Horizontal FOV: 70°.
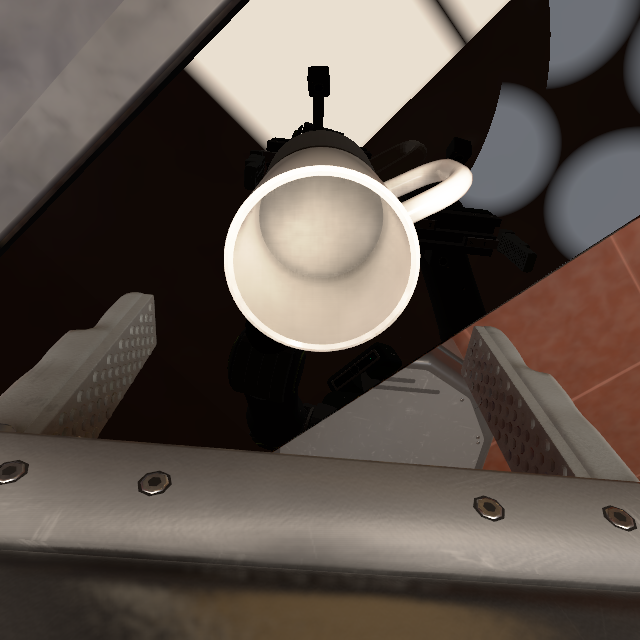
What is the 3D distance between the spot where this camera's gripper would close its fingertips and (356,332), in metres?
0.067

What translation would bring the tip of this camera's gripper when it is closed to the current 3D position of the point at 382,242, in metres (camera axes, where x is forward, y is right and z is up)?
(0.112, 0.040, 0.052)

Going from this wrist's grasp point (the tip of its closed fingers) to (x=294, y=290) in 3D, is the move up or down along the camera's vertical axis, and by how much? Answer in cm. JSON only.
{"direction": "up", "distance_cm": 2.3}

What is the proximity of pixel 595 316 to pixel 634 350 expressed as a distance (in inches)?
6.56

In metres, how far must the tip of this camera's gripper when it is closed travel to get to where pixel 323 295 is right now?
0.113

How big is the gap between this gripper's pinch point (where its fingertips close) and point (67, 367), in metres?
0.079

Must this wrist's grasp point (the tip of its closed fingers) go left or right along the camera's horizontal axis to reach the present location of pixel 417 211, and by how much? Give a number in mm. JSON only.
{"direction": "right", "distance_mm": 46}

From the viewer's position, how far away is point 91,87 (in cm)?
23.9

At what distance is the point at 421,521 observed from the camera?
6.7 cm

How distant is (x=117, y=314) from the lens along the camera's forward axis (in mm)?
139

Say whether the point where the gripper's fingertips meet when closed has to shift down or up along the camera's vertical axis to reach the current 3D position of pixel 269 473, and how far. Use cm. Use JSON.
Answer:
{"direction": "down", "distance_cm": 1.9}

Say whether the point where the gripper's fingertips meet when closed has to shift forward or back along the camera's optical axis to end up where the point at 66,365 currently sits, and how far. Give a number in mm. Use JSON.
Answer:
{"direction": "back", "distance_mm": 51}

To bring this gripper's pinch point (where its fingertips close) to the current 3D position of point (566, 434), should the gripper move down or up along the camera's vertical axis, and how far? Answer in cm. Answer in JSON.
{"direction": "down", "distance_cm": 2.2}

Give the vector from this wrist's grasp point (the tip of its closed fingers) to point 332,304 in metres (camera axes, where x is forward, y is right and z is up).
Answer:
(0.099, 0.009, 0.014)

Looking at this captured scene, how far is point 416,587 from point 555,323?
1285 mm

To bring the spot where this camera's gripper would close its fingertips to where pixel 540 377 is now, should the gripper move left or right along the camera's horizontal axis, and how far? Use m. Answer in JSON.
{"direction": "right", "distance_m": 0.066}

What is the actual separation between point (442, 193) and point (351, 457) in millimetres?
928

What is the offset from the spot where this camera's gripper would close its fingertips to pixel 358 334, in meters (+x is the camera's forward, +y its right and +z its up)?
(0.061, 0.021, -0.002)

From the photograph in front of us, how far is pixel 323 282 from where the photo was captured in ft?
0.959

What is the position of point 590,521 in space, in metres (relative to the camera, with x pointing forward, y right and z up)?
(0.070, 0.041, -0.031)
